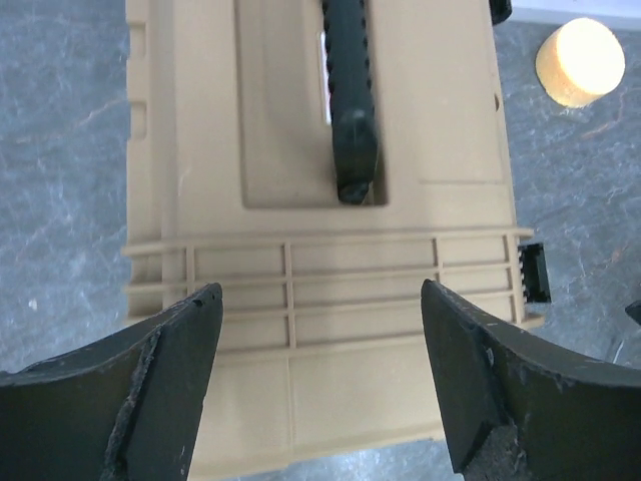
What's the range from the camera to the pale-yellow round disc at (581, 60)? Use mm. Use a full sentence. From where the picture was taken, the pale-yellow round disc at (581, 60) is about 502 mm away.
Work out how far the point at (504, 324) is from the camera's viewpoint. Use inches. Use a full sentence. Along the camera's viewing axis, the point at (504, 324) is 4.0 in out.
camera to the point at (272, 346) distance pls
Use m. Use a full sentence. Measured from the camera, the point at (272, 346) is 0.192 m away.
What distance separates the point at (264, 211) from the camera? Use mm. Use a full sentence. The camera is separated from the point at (264, 211) by 200 mm.
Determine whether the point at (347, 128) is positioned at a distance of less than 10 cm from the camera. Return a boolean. false
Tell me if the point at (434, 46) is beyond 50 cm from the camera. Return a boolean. false
